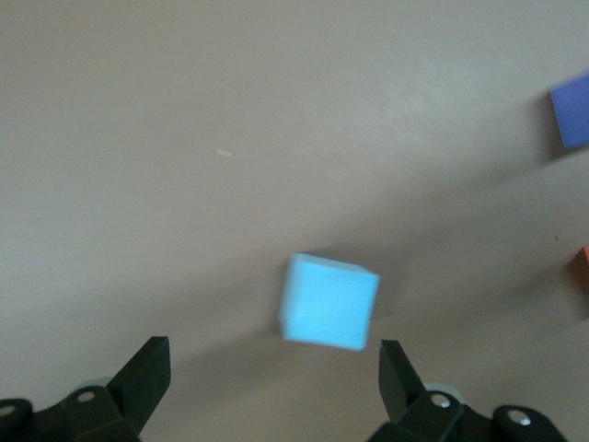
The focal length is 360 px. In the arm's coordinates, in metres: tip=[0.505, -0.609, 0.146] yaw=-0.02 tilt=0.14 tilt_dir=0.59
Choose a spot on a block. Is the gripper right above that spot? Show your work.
Block: at (330, 300)
Where the gripper would land: (266, 294)
Error right in the image: about 0.047 m
Error up in the image: about 0.003 m
Image right, in the arm's axes = (cos(yaw), sin(yaw)) = (cos(-0.02), sin(-0.02)) = (1.000, -0.020)
Image up, in the arm's axes = (-sin(yaw), cos(yaw)) = (0.020, 1.000)
Move = error right * image right + error up * image up = 0.047 * (1.000, -0.020) + 0.003 * (0.020, 1.000) = (0.047, 0.002) m
Goal = tip + move = (0.505, -0.609) + (0.047, 0.002) = (0.552, -0.607) m
Length of the move = sqrt(0.047^2 + 0.002^2) = 0.047 m
Lined up (within 0.02 m)? 0.047 >= 0.02, so no
